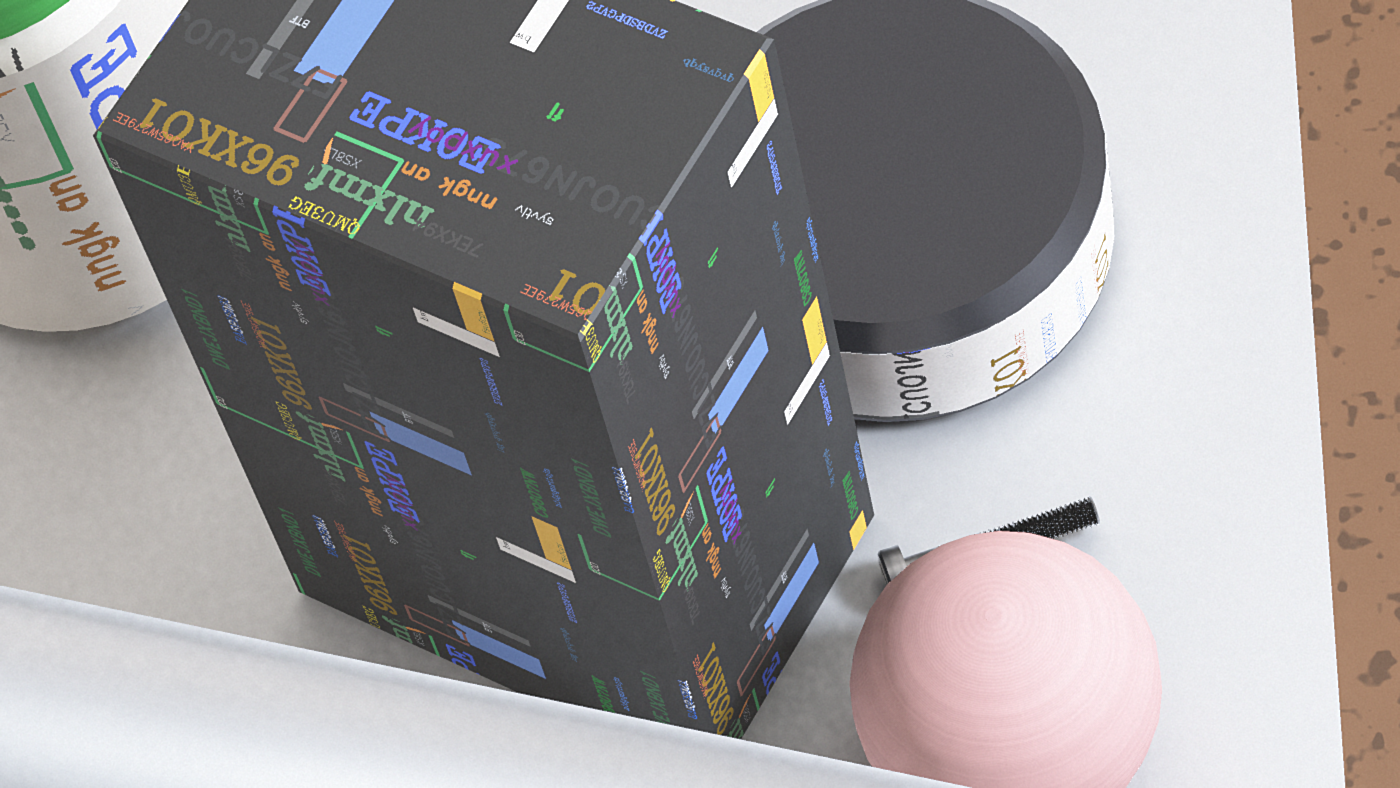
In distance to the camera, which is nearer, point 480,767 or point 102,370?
point 480,767

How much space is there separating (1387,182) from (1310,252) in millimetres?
28

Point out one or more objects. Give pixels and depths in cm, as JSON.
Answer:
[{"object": "ball", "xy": [1007, 669], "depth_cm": 80.4}]

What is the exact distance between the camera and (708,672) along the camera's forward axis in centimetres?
83.3

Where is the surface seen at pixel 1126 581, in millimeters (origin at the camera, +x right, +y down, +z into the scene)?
(82, 36, 871)

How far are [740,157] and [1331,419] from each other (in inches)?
15.92

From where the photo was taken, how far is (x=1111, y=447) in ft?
2.907

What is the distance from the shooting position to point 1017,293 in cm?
86.8

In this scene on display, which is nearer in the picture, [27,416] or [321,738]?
[321,738]

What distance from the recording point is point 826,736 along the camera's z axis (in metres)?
0.863

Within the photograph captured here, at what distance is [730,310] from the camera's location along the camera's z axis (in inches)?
30.46

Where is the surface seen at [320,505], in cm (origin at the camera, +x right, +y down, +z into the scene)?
(-7.0, 2.1, 84.5)

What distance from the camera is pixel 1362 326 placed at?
1.137 meters

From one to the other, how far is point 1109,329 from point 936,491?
0.160ft

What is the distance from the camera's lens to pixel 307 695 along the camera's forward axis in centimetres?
44.0

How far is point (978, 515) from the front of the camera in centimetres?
88.2

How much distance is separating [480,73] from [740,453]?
0.312 ft

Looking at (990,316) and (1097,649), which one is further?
(990,316)
